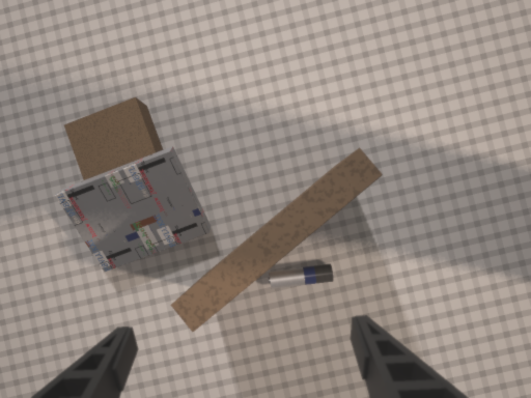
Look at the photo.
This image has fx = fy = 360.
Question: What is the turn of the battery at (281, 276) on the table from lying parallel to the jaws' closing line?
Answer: About 5°.

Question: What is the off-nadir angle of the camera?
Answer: About 3°.

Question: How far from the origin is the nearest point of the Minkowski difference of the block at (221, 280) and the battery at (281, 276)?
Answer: About 0.4 in.

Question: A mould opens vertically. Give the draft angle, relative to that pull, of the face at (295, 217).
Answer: About 90°.

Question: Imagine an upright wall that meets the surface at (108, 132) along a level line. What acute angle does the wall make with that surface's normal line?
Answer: About 0°.

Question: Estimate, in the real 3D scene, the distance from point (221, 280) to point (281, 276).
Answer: About 3.4 in.

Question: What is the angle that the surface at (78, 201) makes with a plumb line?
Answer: About 66°.

